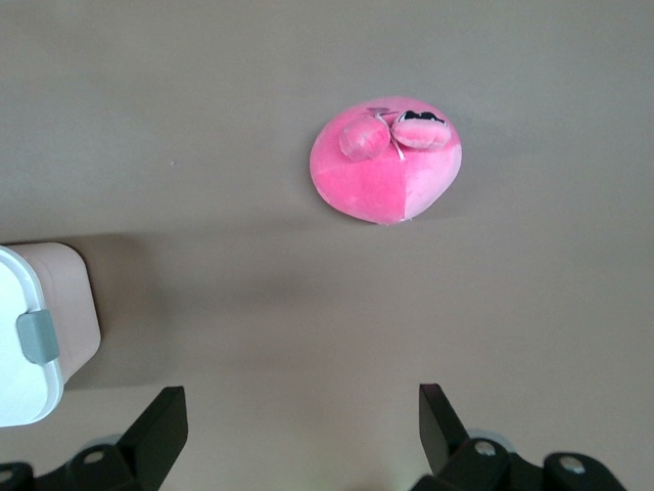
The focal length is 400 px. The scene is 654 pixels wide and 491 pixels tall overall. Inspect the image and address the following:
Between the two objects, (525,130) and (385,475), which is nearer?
(525,130)

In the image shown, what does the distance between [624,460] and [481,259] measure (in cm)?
43.1

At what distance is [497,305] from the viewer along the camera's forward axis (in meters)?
0.603

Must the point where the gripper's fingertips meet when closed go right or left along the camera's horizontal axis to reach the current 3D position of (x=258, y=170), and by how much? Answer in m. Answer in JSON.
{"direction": "left", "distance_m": 0.093}

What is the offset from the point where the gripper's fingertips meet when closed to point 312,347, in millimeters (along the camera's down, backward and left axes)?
(99, -464, 17)

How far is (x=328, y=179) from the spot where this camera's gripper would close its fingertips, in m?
0.347

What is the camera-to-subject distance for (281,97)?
1.807 ft

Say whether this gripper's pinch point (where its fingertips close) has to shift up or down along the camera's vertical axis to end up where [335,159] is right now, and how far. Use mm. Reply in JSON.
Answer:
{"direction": "up", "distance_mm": 160}

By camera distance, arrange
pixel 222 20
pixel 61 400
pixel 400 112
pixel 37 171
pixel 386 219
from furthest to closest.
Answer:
1. pixel 61 400
2. pixel 37 171
3. pixel 222 20
4. pixel 386 219
5. pixel 400 112

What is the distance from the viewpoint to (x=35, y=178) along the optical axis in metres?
0.587

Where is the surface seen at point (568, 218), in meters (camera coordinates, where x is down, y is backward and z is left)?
(-0.042, -0.571, -0.348)

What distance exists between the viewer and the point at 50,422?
26.64 inches

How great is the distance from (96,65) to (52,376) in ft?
1.384

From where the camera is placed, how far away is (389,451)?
664 mm

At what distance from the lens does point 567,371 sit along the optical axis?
2.038 ft

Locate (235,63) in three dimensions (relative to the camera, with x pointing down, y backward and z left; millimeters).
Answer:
(-253, -544, 130)

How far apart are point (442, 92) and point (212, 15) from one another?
0.331 metres

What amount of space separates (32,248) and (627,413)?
0.939 m

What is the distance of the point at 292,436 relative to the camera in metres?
0.665

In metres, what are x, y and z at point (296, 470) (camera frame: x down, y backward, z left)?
(0.385, -0.678, 0.056)

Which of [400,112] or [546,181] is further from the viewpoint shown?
[546,181]

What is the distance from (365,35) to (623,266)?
503 millimetres

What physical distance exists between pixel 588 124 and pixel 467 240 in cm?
22.7

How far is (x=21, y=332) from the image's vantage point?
1.541 ft

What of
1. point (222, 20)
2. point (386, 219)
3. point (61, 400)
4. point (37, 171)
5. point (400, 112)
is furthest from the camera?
point (61, 400)

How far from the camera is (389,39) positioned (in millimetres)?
530

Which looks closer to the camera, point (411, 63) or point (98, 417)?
point (411, 63)
